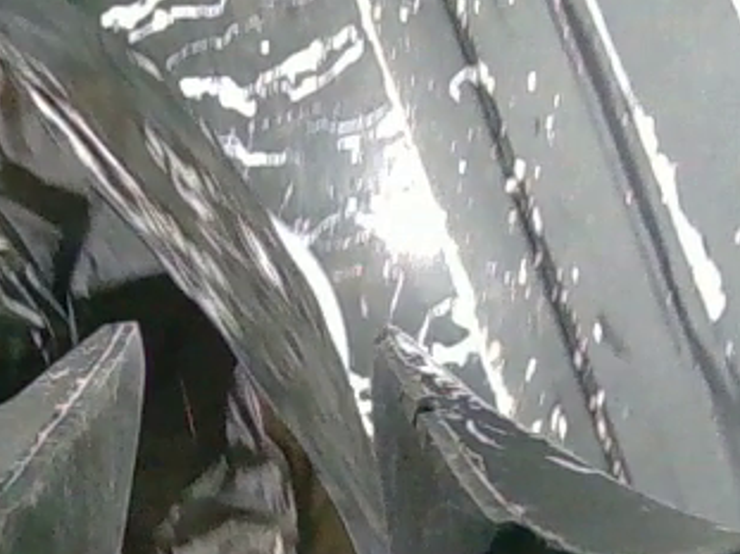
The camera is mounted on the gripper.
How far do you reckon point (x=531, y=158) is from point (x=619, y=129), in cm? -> 4.2 cm
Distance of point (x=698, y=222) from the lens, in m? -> 0.443 m
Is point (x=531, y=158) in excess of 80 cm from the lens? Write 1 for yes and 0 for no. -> 0
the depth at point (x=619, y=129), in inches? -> 17.6 in
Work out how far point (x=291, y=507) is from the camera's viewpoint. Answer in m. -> 0.195 m
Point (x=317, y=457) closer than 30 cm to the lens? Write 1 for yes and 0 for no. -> 1
